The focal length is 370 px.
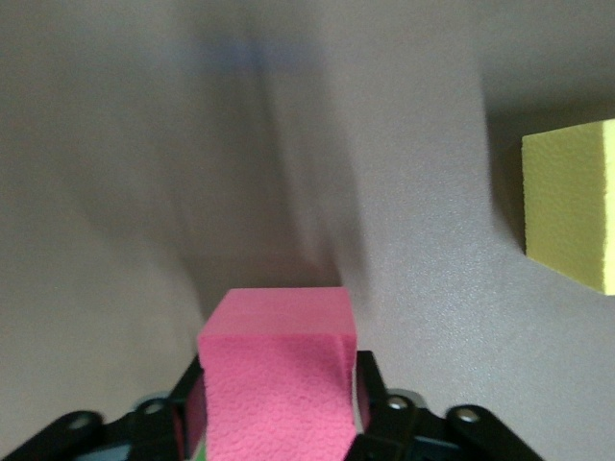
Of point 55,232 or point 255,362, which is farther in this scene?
point 55,232

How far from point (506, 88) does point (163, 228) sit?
18.5 centimetres

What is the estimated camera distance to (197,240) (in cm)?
19.9

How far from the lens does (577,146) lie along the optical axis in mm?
132

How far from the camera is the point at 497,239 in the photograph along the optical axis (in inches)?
7.24

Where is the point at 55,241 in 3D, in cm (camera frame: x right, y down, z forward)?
(-14.3, 0.5, 20.7)

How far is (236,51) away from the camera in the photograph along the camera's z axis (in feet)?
0.599

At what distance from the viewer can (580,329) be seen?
0.188 meters

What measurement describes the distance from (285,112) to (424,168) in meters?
0.074

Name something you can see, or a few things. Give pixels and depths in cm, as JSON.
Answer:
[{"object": "red block", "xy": [278, 383], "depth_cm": 14.1}]

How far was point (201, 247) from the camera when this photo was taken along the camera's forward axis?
0.654 ft

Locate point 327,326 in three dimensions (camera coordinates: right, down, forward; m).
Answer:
(0.007, 0.037, 0.145)

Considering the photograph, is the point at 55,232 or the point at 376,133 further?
the point at 55,232

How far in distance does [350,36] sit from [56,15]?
0.150 m

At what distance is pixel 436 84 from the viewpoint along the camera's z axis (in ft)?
0.579

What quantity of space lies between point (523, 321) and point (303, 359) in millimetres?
123

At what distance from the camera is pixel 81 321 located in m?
0.213

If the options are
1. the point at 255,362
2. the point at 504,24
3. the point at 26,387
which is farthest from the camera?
the point at 26,387
